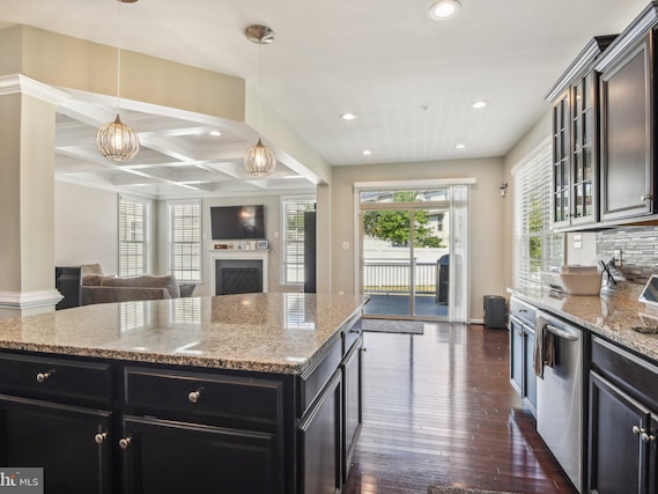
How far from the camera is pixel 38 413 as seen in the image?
129 cm

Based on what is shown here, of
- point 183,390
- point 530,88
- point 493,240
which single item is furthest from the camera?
point 493,240

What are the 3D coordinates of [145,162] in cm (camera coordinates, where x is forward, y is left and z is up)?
(533, 277, 127)

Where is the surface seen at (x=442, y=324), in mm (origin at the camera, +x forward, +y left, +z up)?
(5596, -1811, -1238)

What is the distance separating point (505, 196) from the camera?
5.41 meters

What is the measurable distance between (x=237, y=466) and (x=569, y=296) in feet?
7.43

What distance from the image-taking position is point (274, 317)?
1744 millimetres

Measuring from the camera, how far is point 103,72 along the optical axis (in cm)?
262

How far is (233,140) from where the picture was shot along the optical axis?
15.6ft

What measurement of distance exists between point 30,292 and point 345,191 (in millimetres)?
4601

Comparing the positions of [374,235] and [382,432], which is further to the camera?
[374,235]

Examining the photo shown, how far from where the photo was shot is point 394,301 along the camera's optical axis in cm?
674

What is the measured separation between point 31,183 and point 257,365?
239 cm

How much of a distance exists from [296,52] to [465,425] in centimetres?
294

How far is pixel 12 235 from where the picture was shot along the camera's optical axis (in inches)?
93.0

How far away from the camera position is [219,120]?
303 centimetres

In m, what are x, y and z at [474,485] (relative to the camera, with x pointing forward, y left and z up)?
(1.84, -0.77, -1.25)

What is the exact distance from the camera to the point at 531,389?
2415 mm

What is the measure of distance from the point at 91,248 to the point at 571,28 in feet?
25.6

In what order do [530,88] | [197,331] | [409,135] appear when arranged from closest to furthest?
[197,331] → [530,88] → [409,135]

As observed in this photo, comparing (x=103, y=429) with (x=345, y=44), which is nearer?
(x=103, y=429)

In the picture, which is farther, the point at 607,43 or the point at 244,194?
the point at 244,194

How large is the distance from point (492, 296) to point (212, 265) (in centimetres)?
589
